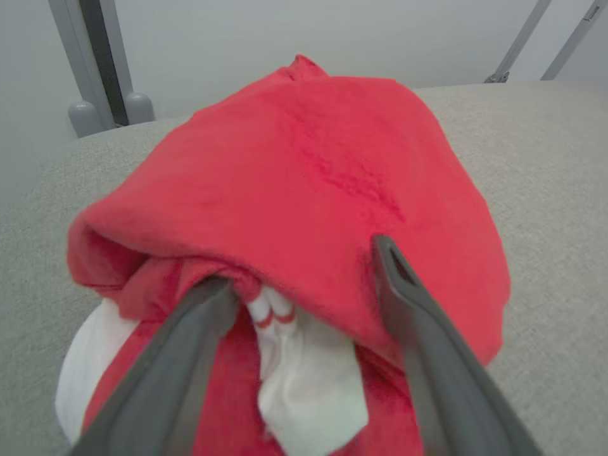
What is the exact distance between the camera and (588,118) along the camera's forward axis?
1.351ft

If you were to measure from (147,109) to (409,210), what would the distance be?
1.774 feet

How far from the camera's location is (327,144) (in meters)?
0.123

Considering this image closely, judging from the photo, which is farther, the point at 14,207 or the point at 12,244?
the point at 14,207

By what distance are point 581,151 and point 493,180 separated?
6.67 inches

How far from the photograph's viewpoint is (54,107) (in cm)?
45.3

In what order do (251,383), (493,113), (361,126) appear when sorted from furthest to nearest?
1. (493,113)
2. (361,126)
3. (251,383)

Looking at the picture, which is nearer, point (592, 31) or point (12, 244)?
point (12, 244)

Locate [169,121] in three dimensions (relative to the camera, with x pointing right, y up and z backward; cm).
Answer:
(-12.5, 9.9, -28.8)

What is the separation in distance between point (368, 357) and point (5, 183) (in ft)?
2.110

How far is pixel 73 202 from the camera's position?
0.677 ft

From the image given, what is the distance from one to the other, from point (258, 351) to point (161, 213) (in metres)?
0.054

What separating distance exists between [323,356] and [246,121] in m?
0.090

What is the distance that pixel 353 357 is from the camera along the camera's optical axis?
0.101 meters

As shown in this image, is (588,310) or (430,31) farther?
(430,31)

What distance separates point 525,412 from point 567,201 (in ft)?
0.686

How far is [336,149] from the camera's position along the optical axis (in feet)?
0.402

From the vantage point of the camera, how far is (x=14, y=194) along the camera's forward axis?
0.221 m

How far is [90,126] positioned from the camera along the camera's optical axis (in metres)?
0.493

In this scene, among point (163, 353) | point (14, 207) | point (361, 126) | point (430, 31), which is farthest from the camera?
point (430, 31)

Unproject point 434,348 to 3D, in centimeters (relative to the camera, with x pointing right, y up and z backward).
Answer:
(2.8, -2.6, -6.5)

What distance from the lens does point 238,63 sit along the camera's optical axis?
55.2 cm

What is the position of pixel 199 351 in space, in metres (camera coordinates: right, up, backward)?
(-0.023, -0.027, -0.069)
